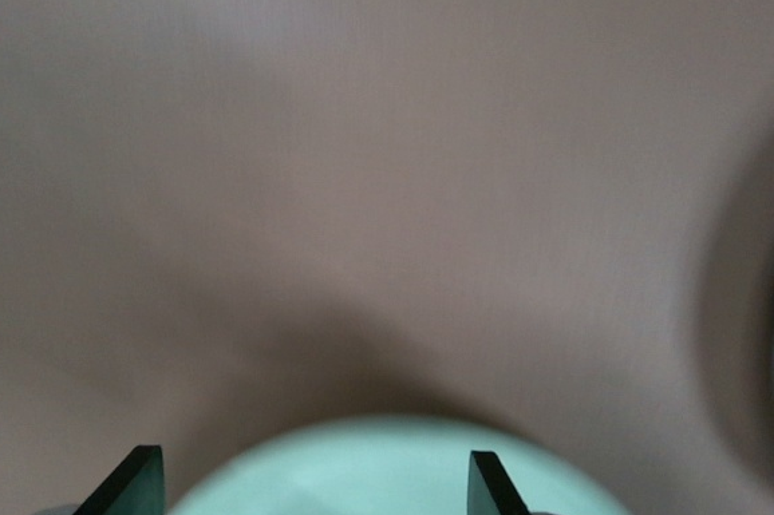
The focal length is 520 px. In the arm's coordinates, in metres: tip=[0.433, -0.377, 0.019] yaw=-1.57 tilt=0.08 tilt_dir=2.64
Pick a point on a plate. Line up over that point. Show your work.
Plate: pixel (425, 486)
Going straight down, the gripper lands at: (321, 452)
Offset right in the picture ≈ 0.036 m
Offset up in the picture ≈ -0.015 m
Picture right, in the arm's axes = (cos(yaw), sin(yaw)) = (cos(-1.57), sin(-1.57)) = (0.001, -1.000)
Picture up, in the arm's axes = (-sin(yaw), cos(yaw)) = (1.000, 0.001)
Move = offset right × picture right + offset up × picture up = 0.036 × (0.001, -1.000) + (-0.015) × (1.000, 0.001) = (-0.015, -0.036) m
Target = tip + move = (0.433, -0.377) + (-0.015, -0.036) = (0.418, -0.413) m
Distance to move = √((-0.015)² + (-0.036)²) = 0.039 m
Lined up to begin with (within 0.02 m)? 0.039 ≥ 0.02, so no
